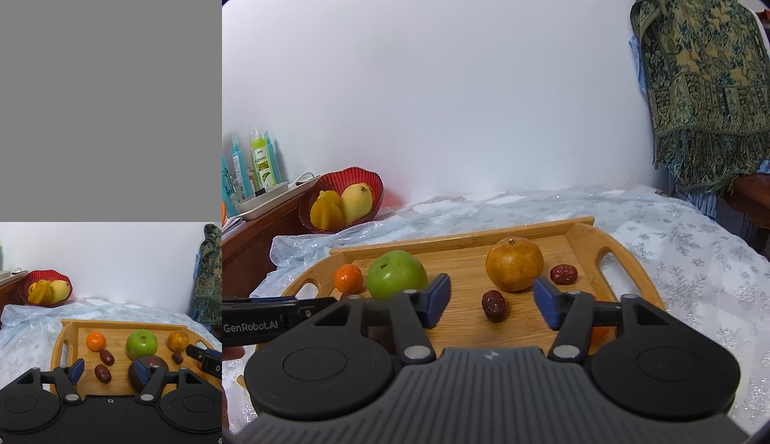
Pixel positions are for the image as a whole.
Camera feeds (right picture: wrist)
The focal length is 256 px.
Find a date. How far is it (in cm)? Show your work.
Position in the image: (493, 306)
Opposite edges: (483, 311), (506, 301)
Size in pixels = √((506 − 483)² + (311 − 301)²) = 25 px
Actual size ≈ 2.1 cm
Distance from the camera = focal length × actual size / size in pixels = 256 × 2.1 / 25 = 21.5 cm
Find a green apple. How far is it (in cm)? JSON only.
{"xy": [396, 274], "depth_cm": 20.7}
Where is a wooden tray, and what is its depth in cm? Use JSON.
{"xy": [584, 232], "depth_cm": 28.6}
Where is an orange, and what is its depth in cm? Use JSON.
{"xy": [600, 335], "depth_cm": 15.5}
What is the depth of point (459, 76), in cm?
55.0
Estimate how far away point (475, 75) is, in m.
0.55
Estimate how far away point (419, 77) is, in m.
0.55
